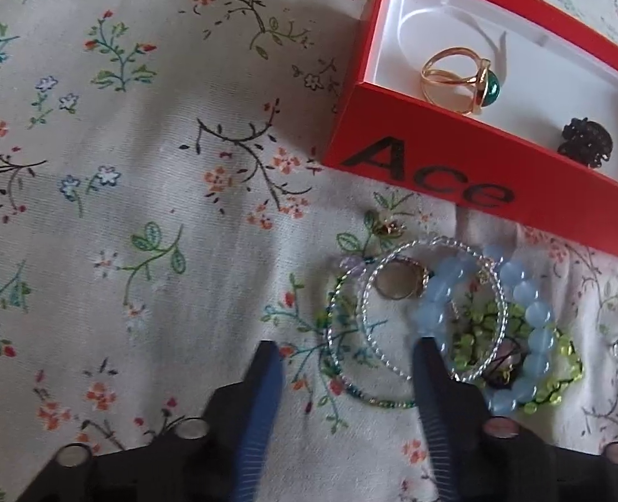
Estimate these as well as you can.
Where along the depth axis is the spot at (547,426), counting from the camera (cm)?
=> 14.5 cm.
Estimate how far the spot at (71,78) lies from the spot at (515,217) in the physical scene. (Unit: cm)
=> 21.0 cm.
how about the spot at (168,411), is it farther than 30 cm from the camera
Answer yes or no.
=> No.
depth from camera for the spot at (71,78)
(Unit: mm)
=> 143 mm.
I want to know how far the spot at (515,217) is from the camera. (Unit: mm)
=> 167 mm.
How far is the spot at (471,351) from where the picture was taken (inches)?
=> 6.1 in.
